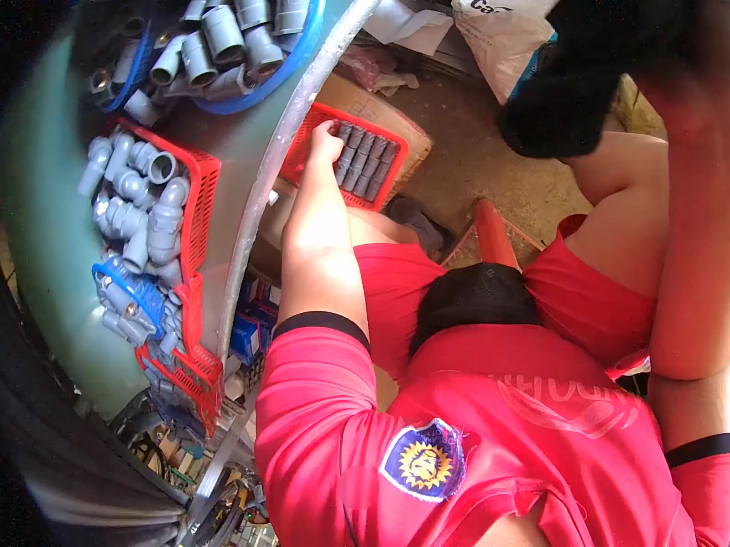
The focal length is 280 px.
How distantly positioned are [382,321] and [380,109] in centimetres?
49.3

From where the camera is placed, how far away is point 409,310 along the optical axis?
430 mm

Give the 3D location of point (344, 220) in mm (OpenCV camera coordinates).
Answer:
(-31, -80, 418)

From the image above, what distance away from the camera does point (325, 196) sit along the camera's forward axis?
425 mm

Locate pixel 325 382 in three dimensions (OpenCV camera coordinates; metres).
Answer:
(-0.032, 0.082, 0.201)

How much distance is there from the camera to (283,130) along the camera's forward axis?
0.829 feet

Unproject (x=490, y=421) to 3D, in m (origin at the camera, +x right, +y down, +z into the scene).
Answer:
(0.089, 0.110, 0.170)

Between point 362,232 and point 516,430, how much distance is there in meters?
0.41

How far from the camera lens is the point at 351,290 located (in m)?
0.32

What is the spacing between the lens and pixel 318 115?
1.973 ft

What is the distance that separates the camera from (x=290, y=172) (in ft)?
2.18

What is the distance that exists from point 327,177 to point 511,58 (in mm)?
780

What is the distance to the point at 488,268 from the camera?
14.23 inches

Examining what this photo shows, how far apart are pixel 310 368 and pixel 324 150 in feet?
1.41

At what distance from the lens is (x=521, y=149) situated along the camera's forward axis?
739 mm

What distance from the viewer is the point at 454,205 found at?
0.82 m
